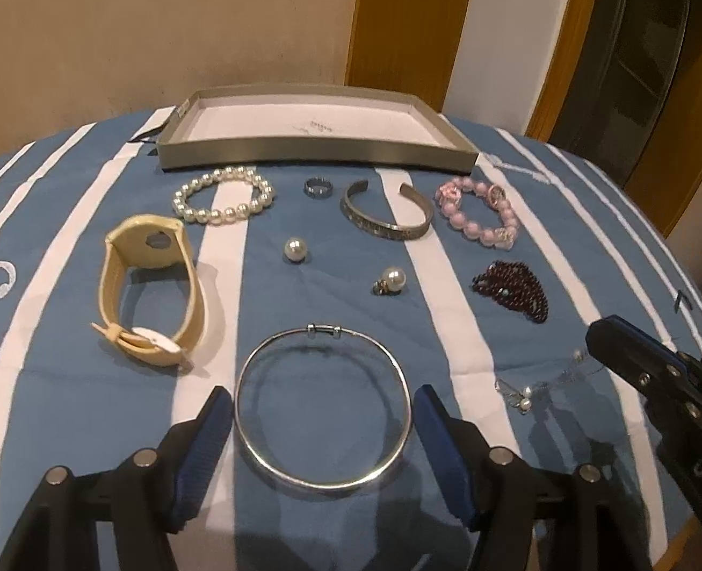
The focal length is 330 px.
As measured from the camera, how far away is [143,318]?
0.148 meters

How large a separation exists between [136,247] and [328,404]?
129mm

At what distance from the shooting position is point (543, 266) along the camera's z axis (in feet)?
0.774

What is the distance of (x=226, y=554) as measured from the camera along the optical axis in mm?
86

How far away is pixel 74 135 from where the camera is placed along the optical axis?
0.308 m

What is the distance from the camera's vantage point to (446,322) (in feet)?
0.588

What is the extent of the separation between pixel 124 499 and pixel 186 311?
0.395 feet

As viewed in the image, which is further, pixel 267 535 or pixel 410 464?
pixel 410 464

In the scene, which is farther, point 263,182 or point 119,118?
point 119,118

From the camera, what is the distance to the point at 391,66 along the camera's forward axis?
0.416 metres

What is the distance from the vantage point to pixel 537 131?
52.8 centimetres

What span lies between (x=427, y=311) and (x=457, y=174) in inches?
7.49

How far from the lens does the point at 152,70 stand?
0.349m

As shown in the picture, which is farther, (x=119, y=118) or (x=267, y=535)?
(x=119, y=118)

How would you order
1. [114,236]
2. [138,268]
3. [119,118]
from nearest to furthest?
[114,236]
[138,268]
[119,118]

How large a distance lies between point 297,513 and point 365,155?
0.268 metres

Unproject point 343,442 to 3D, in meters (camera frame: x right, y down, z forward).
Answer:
(-0.002, 0.065, 0.127)

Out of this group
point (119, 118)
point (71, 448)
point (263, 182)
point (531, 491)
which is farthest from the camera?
point (119, 118)

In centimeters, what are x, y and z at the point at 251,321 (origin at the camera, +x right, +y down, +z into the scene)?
(-5.0, 1.8, 16.0)

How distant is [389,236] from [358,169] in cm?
9.4

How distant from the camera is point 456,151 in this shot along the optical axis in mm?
287

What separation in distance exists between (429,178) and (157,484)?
29.7 cm

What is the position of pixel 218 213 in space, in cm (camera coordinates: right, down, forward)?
(-8.6, -4.9, 20.2)
